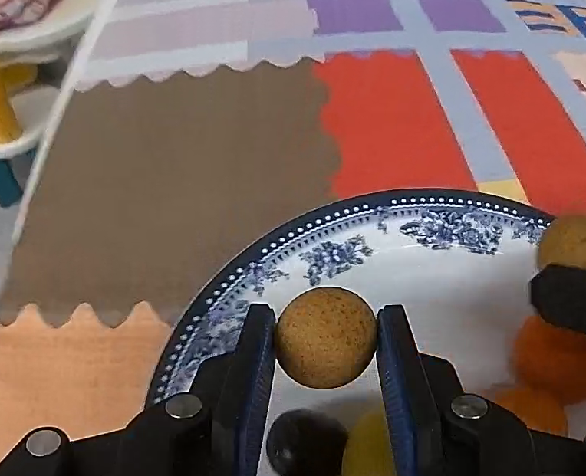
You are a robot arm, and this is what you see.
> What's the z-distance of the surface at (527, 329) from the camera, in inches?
Maybe 6.0 in.
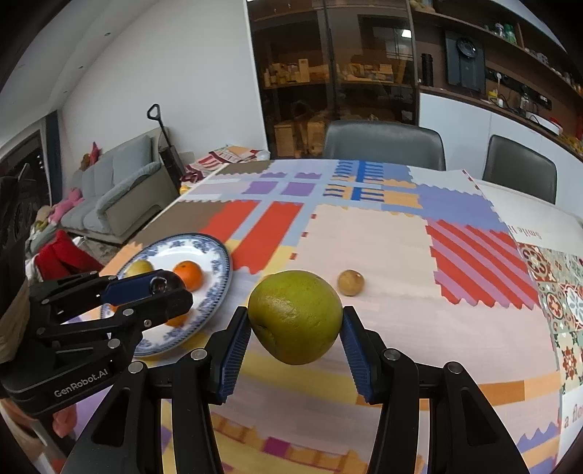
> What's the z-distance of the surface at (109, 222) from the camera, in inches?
Maybe 51.7 in.
